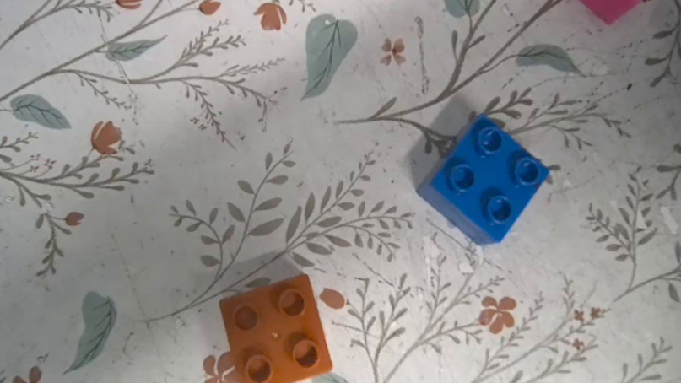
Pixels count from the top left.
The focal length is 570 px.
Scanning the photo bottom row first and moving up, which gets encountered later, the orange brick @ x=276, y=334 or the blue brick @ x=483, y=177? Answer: the blue brick
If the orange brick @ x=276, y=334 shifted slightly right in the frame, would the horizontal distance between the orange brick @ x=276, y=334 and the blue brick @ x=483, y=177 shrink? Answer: yes
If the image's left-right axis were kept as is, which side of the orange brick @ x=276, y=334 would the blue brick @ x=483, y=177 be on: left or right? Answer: right
